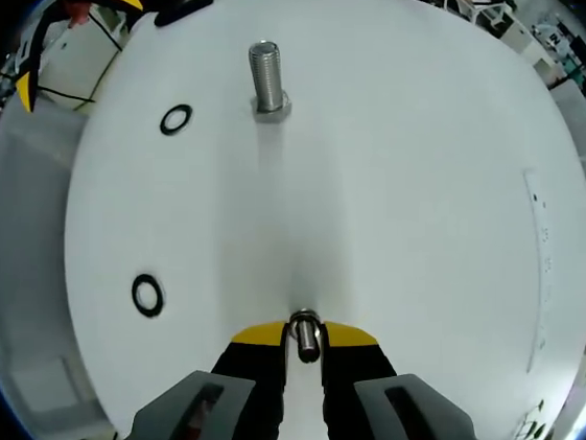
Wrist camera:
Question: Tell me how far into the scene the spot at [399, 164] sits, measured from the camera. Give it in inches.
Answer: 6.3

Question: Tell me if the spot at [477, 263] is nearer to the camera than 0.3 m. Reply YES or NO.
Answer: YES

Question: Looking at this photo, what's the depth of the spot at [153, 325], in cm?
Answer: 13.6

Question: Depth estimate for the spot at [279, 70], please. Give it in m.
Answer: 0.122

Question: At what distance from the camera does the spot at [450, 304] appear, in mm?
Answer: 137

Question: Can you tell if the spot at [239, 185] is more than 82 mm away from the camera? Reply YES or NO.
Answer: YES

